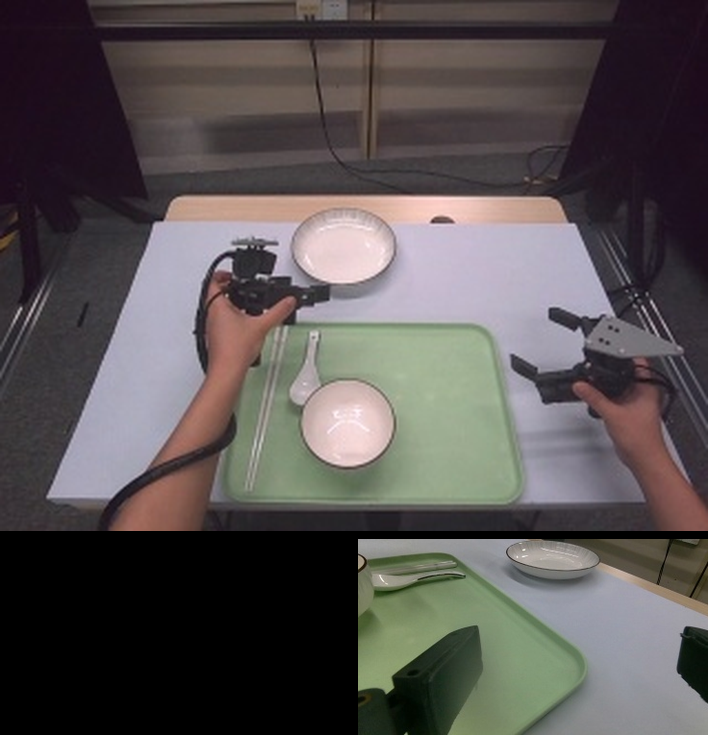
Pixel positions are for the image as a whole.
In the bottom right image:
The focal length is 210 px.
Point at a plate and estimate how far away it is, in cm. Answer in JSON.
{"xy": [552, 557], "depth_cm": 46.1}
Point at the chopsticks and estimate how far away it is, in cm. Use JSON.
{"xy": [417, 567], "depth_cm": 34.6}
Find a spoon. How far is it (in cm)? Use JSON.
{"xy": [409, 578], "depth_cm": 30.4}
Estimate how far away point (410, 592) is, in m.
0.29
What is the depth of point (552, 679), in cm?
19.2
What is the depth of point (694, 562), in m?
1.27
